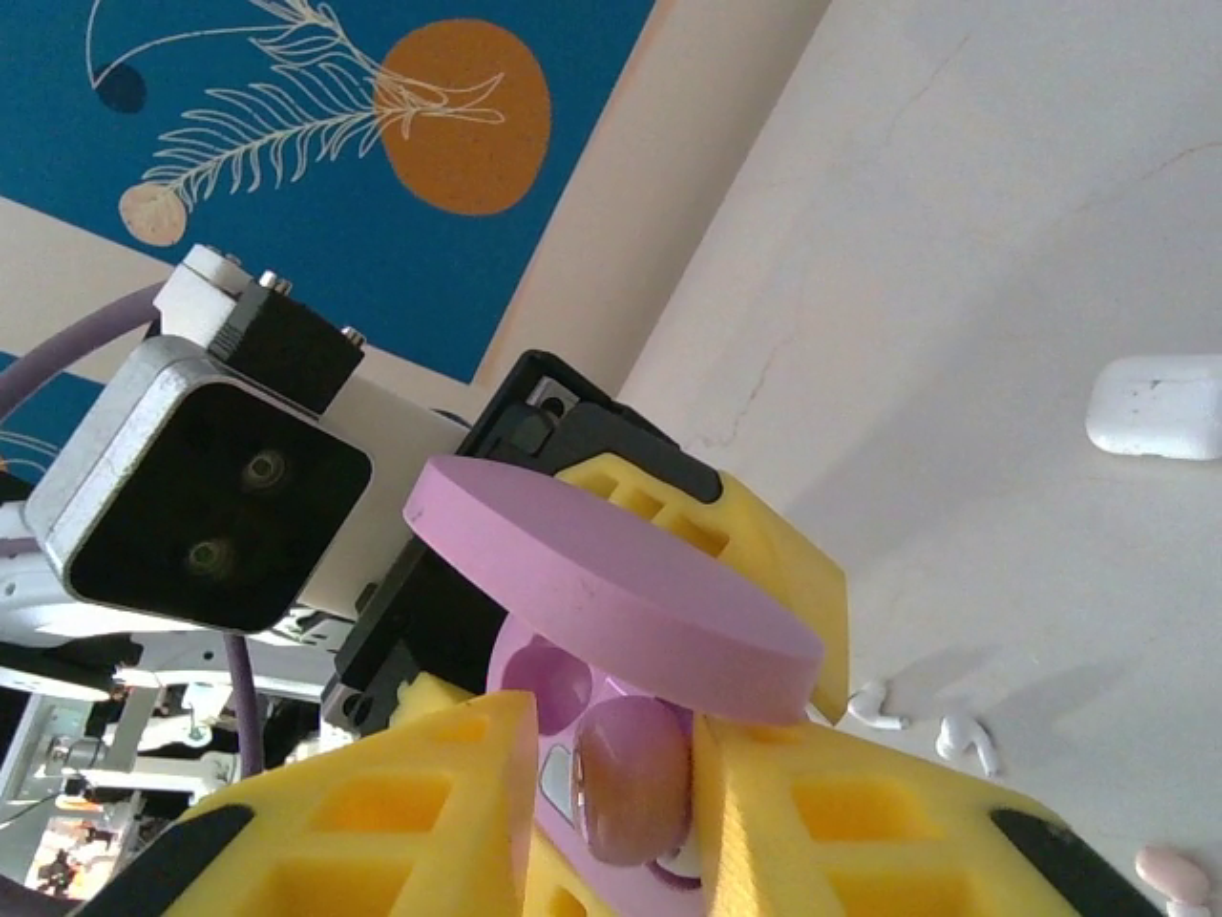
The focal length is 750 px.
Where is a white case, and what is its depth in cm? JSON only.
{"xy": [1156, 405], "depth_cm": 31.2}
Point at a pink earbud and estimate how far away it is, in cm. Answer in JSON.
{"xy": [1169, 874], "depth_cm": 27.1}
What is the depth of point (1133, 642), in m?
0.308
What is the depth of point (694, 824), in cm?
8.7
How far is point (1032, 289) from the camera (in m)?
0.403
